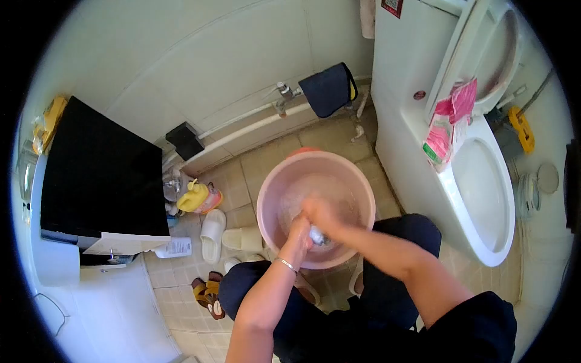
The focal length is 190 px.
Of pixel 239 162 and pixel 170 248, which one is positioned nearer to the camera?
pixel 170 248

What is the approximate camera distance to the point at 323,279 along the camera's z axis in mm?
692

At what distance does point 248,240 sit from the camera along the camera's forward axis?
28.43 inches

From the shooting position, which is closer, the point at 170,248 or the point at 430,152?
the point at 430,152

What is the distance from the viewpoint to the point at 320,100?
1.506 ft

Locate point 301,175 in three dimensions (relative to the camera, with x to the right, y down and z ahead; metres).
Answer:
(0.019, -0.035, 0.624)

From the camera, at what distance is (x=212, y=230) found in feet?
2.474

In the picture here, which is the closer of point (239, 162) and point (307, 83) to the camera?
point (307, 83)

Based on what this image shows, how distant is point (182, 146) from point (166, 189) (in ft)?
0.939

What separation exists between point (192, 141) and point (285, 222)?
44.4 centimetres

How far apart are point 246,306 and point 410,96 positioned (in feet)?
1.955

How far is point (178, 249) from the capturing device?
0.692 m

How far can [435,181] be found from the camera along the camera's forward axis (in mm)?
364

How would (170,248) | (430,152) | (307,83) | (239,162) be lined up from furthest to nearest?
(239,162)
(170,248)
(307,83)
(430,152)

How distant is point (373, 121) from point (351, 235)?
0.601 m

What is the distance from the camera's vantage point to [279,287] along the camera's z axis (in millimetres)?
323

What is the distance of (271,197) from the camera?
0.537 meters

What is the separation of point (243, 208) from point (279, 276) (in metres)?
0.524

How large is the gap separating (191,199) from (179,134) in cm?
25.2

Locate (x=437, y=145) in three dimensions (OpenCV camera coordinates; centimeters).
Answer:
(30.1, -8.7, 30.5)

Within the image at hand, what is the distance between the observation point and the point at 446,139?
0.268 metres

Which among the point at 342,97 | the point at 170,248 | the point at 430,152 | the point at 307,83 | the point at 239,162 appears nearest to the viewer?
the point at 430,152

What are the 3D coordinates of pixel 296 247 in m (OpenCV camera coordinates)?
(0.001, 0.133, 0.388)
